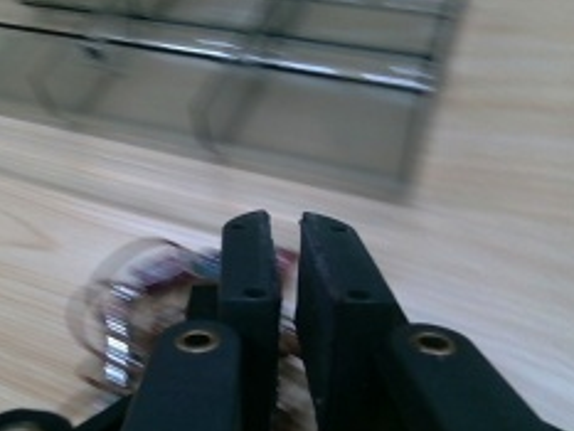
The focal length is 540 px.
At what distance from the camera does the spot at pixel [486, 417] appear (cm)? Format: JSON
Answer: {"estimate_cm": 5.8}
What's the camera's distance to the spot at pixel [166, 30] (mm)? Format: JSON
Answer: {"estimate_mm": 222}
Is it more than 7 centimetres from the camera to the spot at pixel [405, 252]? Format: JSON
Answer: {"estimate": true}
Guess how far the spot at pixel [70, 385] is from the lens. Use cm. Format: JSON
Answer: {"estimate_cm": 12.9}
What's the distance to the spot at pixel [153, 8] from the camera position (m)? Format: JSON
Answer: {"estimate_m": 0.232}
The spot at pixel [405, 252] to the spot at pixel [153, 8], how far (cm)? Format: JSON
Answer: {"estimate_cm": 15.8}
